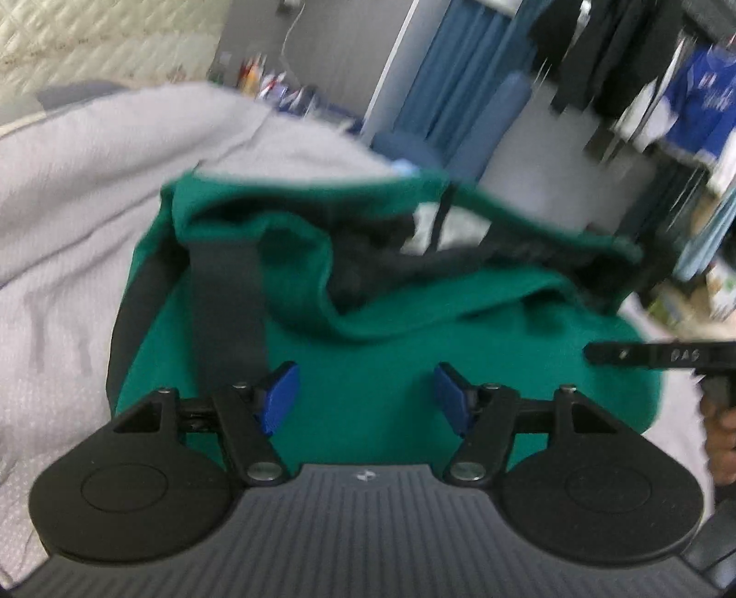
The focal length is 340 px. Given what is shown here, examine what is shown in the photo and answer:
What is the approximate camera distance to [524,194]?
80.95 inches

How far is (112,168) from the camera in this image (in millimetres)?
286

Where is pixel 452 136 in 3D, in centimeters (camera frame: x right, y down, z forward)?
(50.0, -91.1, 188.4)

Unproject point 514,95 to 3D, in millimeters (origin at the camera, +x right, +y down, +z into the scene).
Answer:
(581, -767, 1122)

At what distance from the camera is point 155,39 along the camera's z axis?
526 millimetres

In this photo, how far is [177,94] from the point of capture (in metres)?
0.40

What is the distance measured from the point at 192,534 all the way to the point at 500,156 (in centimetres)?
227.4

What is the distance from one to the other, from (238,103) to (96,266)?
1.244 feet

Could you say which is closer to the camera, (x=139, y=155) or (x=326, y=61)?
(x=139, y=155)

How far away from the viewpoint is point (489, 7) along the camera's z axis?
4.509 ft

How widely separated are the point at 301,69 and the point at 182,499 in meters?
1.45

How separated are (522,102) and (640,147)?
24.84 inches

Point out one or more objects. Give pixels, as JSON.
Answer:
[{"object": "pale bedcover", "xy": [69, 229]}]

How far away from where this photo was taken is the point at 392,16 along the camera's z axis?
37.70 inches

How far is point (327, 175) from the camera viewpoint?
0.52 meters

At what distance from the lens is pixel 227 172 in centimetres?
44.4

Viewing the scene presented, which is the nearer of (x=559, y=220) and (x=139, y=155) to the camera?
(x=139, y=155)

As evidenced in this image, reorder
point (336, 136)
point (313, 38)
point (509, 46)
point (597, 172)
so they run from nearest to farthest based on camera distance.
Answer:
point (336, 136) → point (313, 38) → point (509, 46) → point (597, 172)
